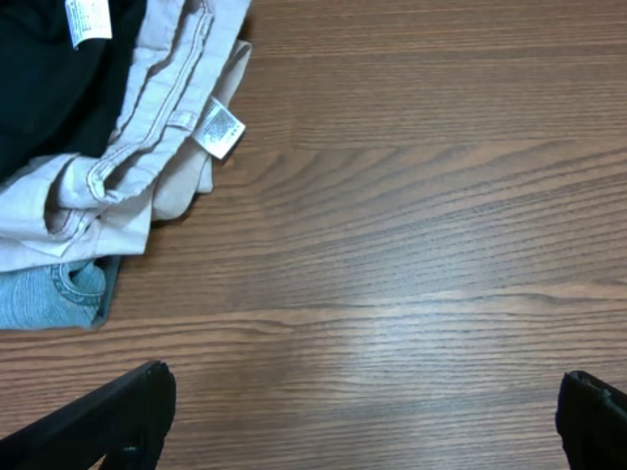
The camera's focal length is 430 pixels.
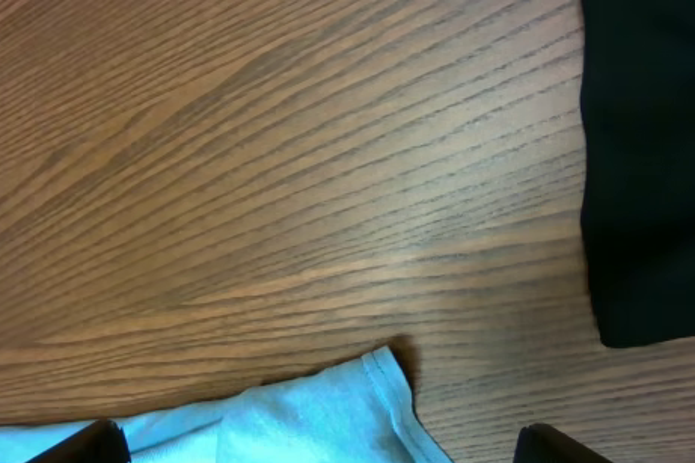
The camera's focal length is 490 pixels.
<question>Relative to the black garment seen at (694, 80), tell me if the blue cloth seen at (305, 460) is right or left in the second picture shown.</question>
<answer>Left.</answer>
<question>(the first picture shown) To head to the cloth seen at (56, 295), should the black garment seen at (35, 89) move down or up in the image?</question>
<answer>Down.</answer>
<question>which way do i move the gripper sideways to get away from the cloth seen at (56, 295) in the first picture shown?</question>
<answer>Right.</answer>
